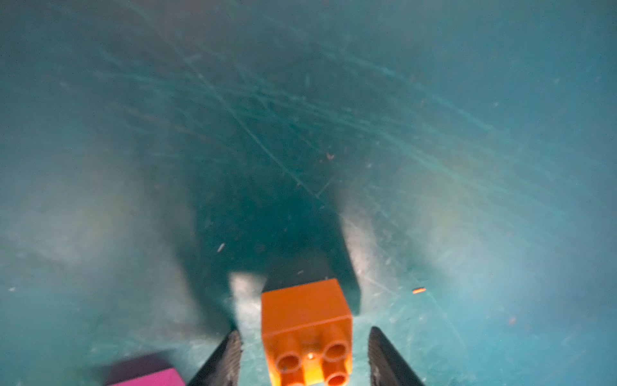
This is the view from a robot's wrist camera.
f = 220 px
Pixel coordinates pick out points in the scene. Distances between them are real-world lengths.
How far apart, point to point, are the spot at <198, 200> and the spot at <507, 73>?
approx. 104 millimetres

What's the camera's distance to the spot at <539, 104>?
approx. 74 millimetres

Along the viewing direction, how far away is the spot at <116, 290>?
approx. 75 millimetres

